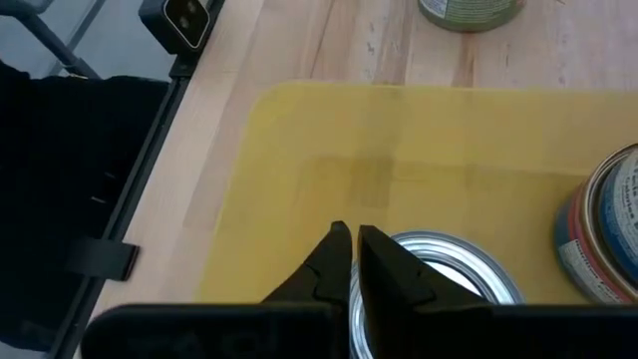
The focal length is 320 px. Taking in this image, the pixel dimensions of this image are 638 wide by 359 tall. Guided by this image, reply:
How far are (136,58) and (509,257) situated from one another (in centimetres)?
187.5

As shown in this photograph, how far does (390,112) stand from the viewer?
184mm

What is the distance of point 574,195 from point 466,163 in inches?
2.33

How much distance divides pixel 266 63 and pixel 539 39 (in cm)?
20.7

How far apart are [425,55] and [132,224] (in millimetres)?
254

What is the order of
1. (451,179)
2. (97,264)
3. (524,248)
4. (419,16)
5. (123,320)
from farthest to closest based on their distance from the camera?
(419,16)
(97,264)
(451,179)
(524,248)
(123,320)

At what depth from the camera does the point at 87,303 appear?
0.220 m

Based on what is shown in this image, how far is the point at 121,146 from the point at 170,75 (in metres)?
0.283

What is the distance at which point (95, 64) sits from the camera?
64.96 inches

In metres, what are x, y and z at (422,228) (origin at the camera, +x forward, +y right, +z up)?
(0.193, 0.061, -0.029)

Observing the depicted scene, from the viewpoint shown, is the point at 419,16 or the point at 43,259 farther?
the point at 43,259

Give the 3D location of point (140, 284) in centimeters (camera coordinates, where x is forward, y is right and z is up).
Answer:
(21.8, -12.4, -7.2)

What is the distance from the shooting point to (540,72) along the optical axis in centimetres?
21.6

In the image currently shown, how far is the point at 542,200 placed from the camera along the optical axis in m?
0.185

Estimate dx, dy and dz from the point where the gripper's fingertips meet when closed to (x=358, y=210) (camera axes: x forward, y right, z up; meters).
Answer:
(0.097, 0.014, -0.001)

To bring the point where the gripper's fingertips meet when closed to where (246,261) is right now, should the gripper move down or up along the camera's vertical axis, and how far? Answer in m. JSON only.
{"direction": "down", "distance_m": 0.035}

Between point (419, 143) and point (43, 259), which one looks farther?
point (43, 259)

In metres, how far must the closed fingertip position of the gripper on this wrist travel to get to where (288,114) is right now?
0.094

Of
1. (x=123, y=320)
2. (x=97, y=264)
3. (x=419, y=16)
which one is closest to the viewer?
(x=123, y=320)

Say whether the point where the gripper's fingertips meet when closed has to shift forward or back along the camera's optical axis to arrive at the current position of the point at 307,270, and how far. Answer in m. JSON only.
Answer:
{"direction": "back", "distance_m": 0.039}

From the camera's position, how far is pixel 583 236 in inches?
5.52

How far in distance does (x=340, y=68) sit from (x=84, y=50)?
2050 millimetres

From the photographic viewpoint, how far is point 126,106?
0.531 metres

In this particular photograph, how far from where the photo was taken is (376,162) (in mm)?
215

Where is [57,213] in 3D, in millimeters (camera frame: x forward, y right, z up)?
(466, -387, -50)

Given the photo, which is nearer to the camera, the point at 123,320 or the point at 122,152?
the point at 123,320

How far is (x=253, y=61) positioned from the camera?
276 millimetres
